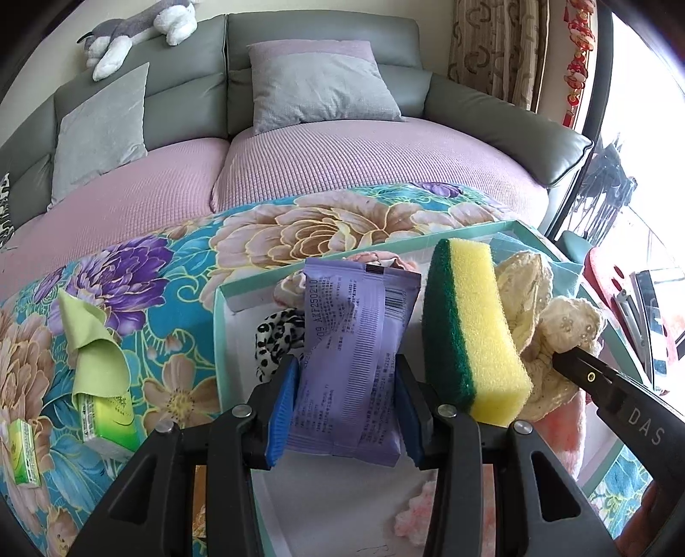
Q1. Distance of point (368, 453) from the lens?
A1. About 9.4 cm.

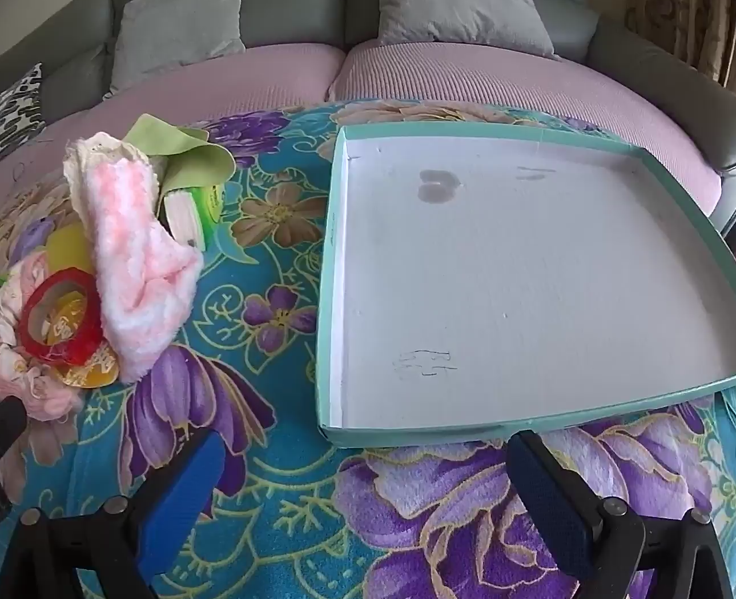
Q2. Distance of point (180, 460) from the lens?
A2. About 7.6 cm.

